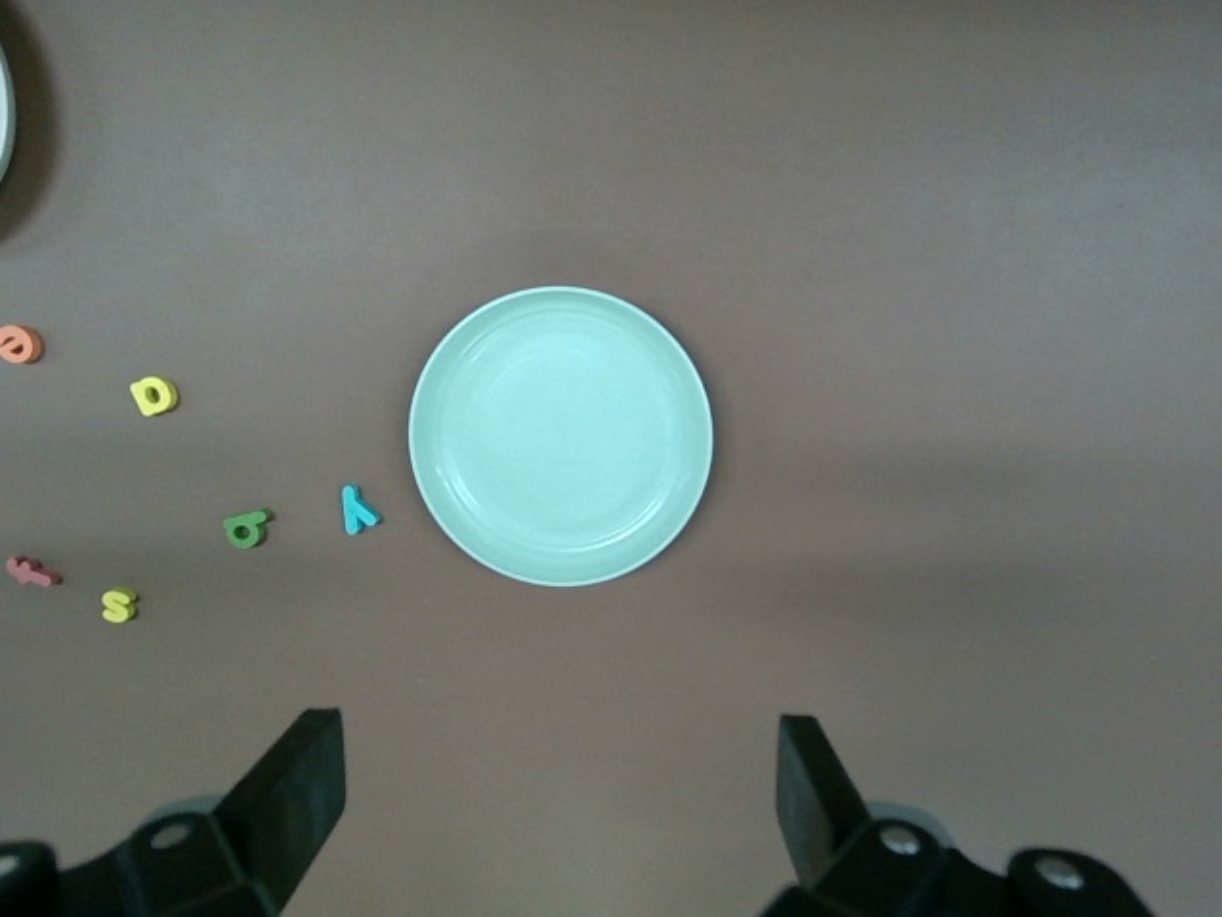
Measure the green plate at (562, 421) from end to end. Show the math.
Actual size ≈ 19.7 cm
Edge pixels: (409, 436), (711, 436)
Size in pixels = 711 - 409 = 302 px
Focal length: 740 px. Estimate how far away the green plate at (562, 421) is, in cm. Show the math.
Distance from the camera = focal length · actual size / size in pixels = 740 · 19.7 / 302 = 48.3 cm
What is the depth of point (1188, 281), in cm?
47.2
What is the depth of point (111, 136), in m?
0.476
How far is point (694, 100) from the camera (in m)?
0.460
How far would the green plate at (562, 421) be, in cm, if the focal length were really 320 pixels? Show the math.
Distance from the camera = focal length · actual size / size in pixels = 320 · 19.7 / 302 = 20.9 cm
